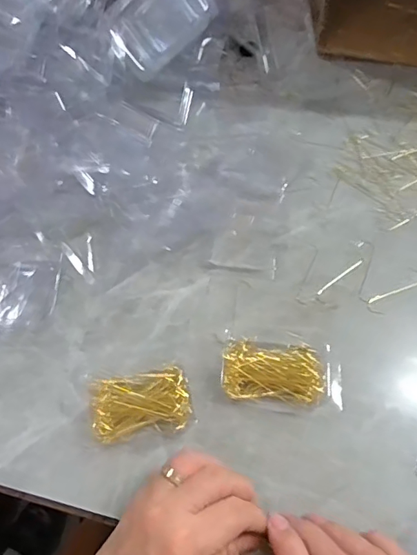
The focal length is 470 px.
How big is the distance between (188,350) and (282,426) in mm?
93

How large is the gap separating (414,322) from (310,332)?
8.4 centimetres

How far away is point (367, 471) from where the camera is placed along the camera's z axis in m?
0.330

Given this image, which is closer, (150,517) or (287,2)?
(150,517)

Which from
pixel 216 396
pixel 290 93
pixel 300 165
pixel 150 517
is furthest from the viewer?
pixel 290 93

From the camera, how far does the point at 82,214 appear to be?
1.470 ft

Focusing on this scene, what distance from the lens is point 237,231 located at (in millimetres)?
452

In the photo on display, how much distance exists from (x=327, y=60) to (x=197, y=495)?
517mm

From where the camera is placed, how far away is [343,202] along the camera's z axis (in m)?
0.475

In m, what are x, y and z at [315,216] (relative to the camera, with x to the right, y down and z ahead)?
(0.100, -0.057, 0.465)

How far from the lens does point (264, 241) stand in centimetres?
44.5

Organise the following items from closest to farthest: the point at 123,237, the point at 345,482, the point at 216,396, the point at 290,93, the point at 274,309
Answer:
the point at 345,482, the point at 216,396, the point at 274,309, the point at 123,237, the point at 290,93

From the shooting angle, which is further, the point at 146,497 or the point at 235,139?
the point at 235,139

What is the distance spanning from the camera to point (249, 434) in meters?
0.341

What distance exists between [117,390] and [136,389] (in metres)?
0.014

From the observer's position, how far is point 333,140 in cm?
51.9

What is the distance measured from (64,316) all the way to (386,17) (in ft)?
1.833

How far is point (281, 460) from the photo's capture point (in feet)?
1.088

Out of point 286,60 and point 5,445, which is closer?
point 5,445

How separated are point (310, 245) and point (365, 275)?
5.5 centimetres

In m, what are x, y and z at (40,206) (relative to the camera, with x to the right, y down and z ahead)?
(-0.161, -0.067, 0.444)

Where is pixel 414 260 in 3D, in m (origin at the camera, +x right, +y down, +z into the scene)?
(0.179, -0.014, 0.435)

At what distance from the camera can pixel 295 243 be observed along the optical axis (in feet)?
1.457
